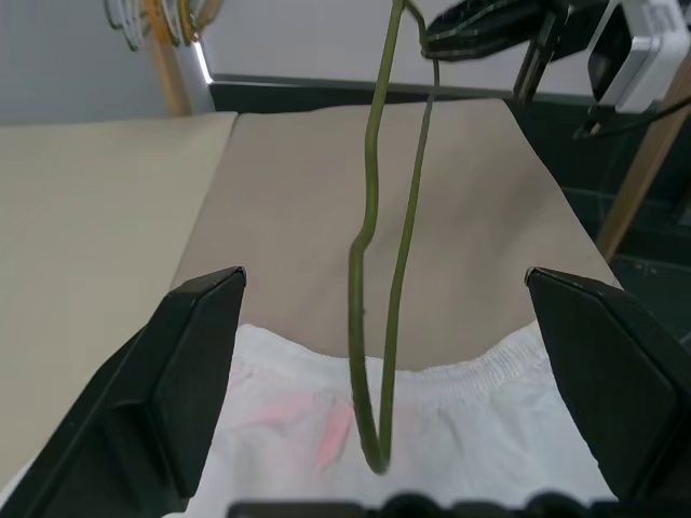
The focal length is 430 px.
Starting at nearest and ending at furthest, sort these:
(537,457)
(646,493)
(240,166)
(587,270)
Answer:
(646,493)
(537,457)
(587,270)
(240,166)

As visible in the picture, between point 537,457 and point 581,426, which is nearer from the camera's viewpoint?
point 581,426

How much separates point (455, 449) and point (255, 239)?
26.8 cm

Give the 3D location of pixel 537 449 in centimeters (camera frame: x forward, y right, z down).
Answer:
(24.6, 11.1, 11.0)

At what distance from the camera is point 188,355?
0.069m

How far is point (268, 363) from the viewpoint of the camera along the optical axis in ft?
0.974

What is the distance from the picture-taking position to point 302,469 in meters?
0.242

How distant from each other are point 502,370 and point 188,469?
24.3cm

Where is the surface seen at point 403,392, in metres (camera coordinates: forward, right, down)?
(0.276, 0.038, 0.086)

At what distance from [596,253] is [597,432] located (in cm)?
35.3

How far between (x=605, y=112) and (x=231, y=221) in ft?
1.116

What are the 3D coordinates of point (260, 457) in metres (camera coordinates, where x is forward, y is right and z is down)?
(0.249, -0.049, 0.116)

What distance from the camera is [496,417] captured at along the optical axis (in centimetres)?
25.9

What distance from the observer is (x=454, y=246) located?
39.5 cm

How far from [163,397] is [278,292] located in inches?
12.09

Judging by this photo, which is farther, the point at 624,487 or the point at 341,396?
the point at 341,396

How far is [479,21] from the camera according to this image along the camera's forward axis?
0.765ft

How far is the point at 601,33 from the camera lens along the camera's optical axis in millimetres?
243

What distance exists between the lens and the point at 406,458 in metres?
0.242

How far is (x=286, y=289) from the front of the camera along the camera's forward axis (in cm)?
37.0

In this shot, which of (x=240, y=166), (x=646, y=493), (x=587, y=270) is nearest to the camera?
(x=646, y=493)

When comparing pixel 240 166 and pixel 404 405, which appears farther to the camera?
pixel 240 166

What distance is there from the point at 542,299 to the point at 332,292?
0.268 meters
